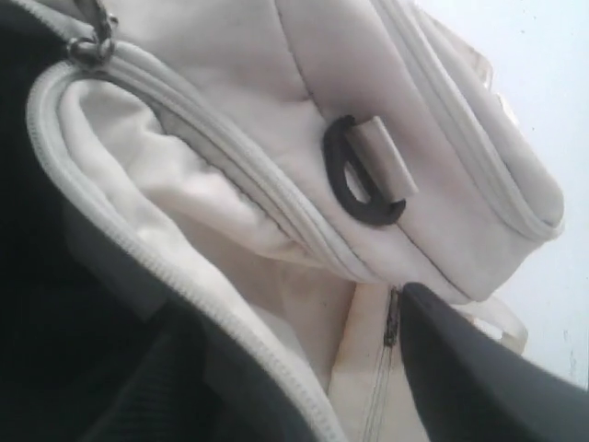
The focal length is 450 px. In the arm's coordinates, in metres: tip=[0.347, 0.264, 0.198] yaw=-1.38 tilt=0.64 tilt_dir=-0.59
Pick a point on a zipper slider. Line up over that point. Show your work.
Zipper slider: at (98, 54)
Spot straight below the gripper: (162, 279)
Offset right in the picture: about -0.047 m
Offset up in the picture: about 0.081 m
Picture right, in the arm's axes = (cos(yaw), sin(yaw)) = (cos(-1.38), sin(-1.38)) = (0.190, -0.982)
Picture up, in the arm's axes = (-sin(yaw), cos(yaw)) = (0.982, 0.190)
Move = offset right * picture right + offset up * picture up = -0.047 * (0.190, -0.982) + 0.081 * (0.982, 0.190) = (0.071, 0.062) m
Goal = tip + move = (0.347, 0.264) + (0.071, 0.062) = (0.418, 0.326) m
Distance to move = sqrt(0.071^2 + 0.062^2) = 0.094 m
Lined up before the move (within 0.02 m)? 0.094 >= 0.02, so no
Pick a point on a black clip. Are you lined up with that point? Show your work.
Black clip: at (375, 212)
Spot straight below the gripper: (162, 279)
Offset right in the picture: about 0.059 m
Offset up in the picture: about 0.036 m
Picture right, in the arm's axes = (cos(yaw), sin(yaw)) = (cos(-1.38), sin(-1.38)) = (0.190, -0.982)
Picture up, in the arm's axes = (-sin(yaw), cos(yaw)) = (0.982, 0.190)
Move = offset right * picture right + offset up * picture up = 0.059 * (0.190, -0.982) + 0.036 * (0.982, 0.190) = (0.047, -0.051) m
Goal = tip + move = (0.347, 0.264) + (0.047, -0.051) = (0.394, 0.213) m
Distance to move = sqrt(0.047^2 + (-0.051)^2) = 0.069 m
Lined up (within 0.02 m)? 0.069 >= 0.02, so no
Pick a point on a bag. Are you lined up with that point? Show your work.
Bag: at (385, 169)
Spot straight below the gripper: (162, 279)
Offset right in the picture: about 0.061 m
Offset up in the picture: about 0.053 m
Picture right, in the arm's axes = (cos(yaw), sin(yaw)) = (cos(-1.38), sin(-1.38)) = (0.190, -0.982)
Picture up, in the arm's axes = (-sin(yaw), cos(yaw)) = (0.982, 0.190)
Move = offset right * picture right + offset up * picture up = 0.061 * (0.190, -0.982) + 0.053 * (0.982, 0.190) = (0.064, -0.050) m
Goal = tip + move = (0.347, 0.264) + (0.064, -0.050) = (0.411, 0.214) m
Distance to move = sqrt(0.064^2 + (-0.050)^2) = 0.081 m
Lined up (within 0.02 m)? 0.081 >= 0.02, so no
